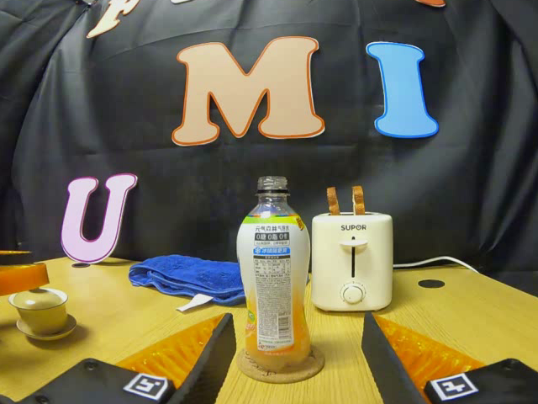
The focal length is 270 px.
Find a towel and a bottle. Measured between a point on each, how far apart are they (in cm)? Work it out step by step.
Towel: pixel (182, 274), depth ≈ 52.6 cm
Bottle: pixel (272, 235), depth ≈ 22.0 cm
Difference in the image plane ≈ 27.7 cm
Depth difference = 52.6 − 22.0 = 30.6 cm
Straight-line distance = √(difference in the image plane² + depth difference²) = √(27.7² + 30.6²) = 41.3 cm
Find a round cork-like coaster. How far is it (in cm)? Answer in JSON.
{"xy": [309, 367], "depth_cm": 24.3}
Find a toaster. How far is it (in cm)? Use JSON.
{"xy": [350, 236], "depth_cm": 40.1}
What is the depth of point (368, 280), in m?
0.39
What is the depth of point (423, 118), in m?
0.61
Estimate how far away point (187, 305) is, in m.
0.41
